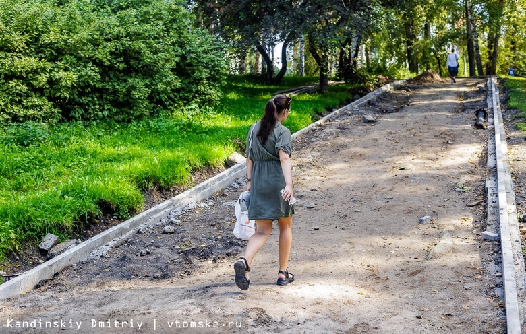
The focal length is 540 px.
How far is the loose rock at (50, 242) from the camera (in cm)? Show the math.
Edges: (40, 250), (57, 236)
Physical size ≈ 26.2 cm
Size in pixels = √((57 − 40)² + (250 − 236)²) = 22 px
Distance from the camera = focal length × physical size / size in pixels = 540 × 26.2 / 22 = 643.1 cm
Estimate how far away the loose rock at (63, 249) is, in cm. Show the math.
Edges: (45, 256), (79, 239)
Physical size ≈ 44.0 cm
Size in pixels = √((79 − 45)² + (256 − 239)²) = 38 px
Distance from the camera = focal length × physical size / size in pixels = 540 × 44.0 / 38 = 625.3 cm
